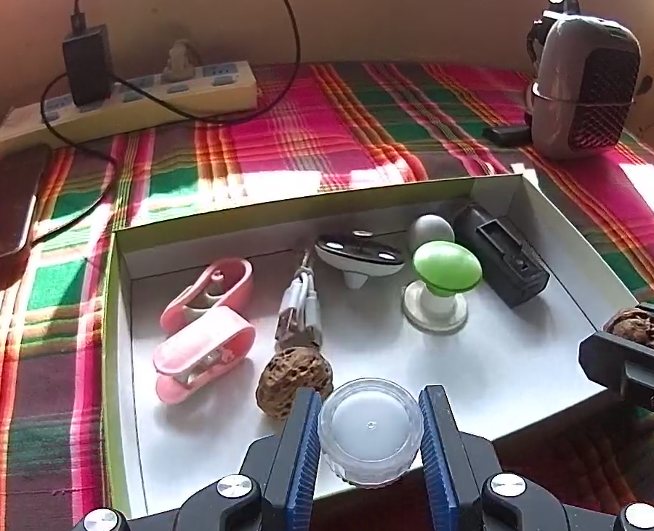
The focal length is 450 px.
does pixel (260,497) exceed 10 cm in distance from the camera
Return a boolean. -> False
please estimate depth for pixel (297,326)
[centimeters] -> 20.0 cm.
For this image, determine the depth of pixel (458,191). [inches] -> 10.0 in.
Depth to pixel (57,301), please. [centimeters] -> 21.8 cm.
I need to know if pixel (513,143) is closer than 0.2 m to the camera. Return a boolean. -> False
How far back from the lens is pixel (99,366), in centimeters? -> 19.1 cm.
